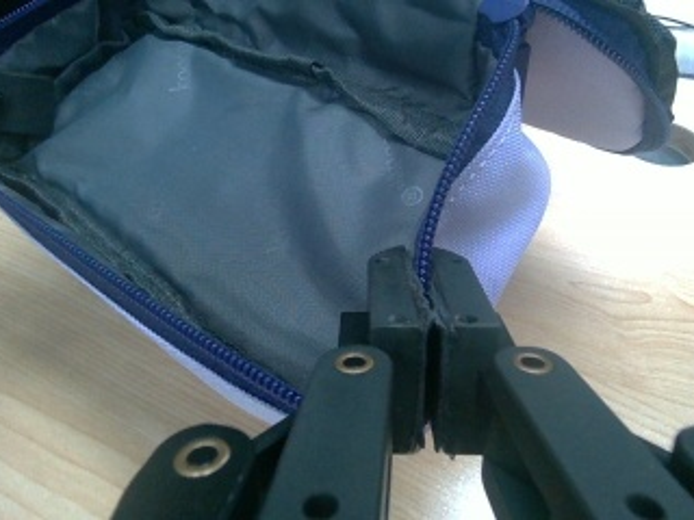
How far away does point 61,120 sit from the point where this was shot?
approx. 198mm
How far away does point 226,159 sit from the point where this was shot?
approx. 171mm
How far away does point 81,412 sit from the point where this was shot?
approx. 213mm
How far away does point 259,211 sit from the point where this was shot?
approx. 156mm
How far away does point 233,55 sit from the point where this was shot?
approx. 194mm
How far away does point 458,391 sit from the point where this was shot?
approx. 76mm
